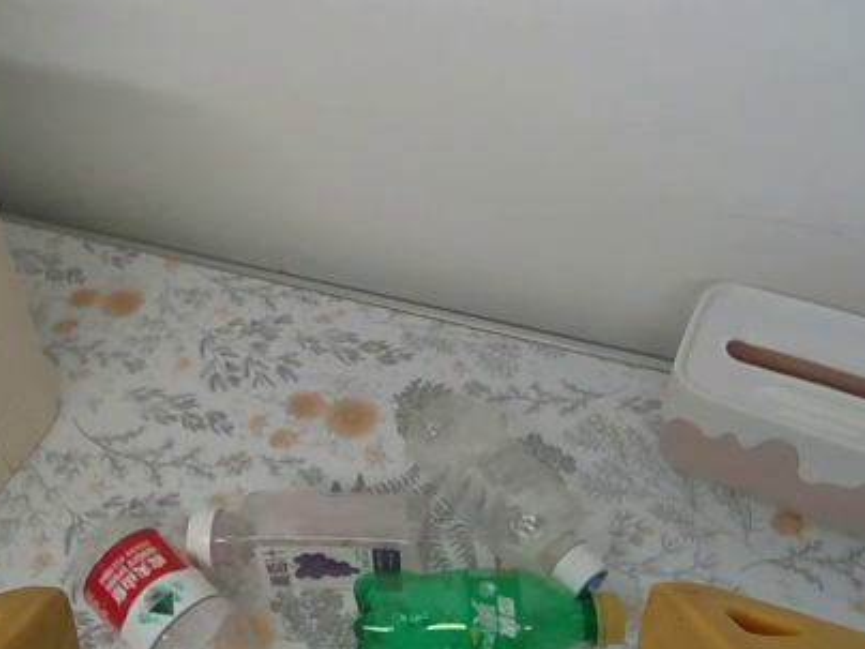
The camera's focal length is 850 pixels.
Which way would a fan aimed from the red-labelled bottle at column 144, row 590 at the green bottle at column 459, row 622 push the air, left or right as seen by the camera?
[A] left [B] right
Answer: [B]
If the red-labelled bottle at column 144, row 590 were knocked straight sideways toward the closer of the photo's left and right edges, which edge would it head for, left or right?
[A] right [B] left
Answer: [B]
